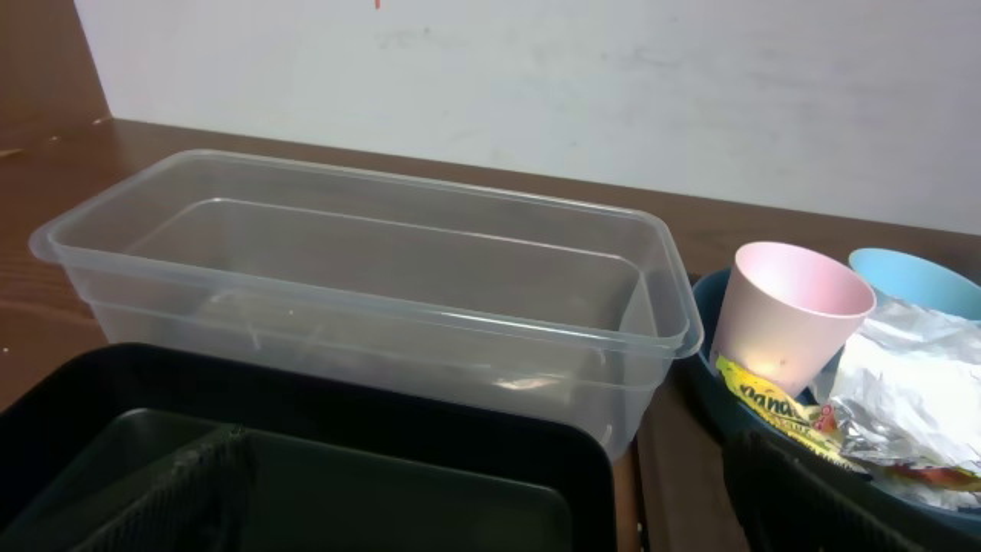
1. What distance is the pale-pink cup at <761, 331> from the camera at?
0.273m
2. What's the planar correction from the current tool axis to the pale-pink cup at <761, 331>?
right 0.148m / down 0.075m
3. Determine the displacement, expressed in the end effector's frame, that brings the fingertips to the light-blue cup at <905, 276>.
right 0.263m / down 0.066m / forward 0.213m
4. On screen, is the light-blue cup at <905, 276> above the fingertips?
yes
